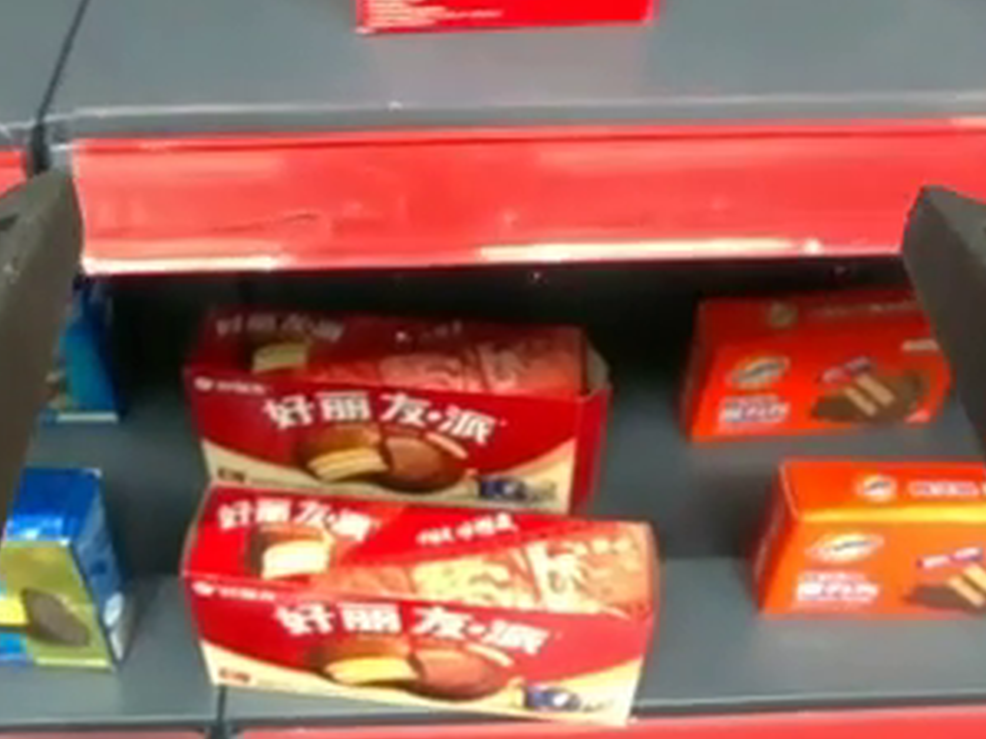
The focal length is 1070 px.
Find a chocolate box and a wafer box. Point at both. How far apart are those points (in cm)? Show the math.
Chocolate box: at (374, 407), depth ≈ 62.6 cm
Wafer box: at (885, 542), depth ≈ 57.2 cm
Difference across the image ≈ 28.5 cm
Depth difference = 62.6 − 57.2 = 5.4 cm
Distance = √(difference across the image² + depth difference²) = √(28.5² + 5.4²) = 29.0 cm
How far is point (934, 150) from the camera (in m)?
0.316
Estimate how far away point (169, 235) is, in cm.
32.3
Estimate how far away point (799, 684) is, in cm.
58.7
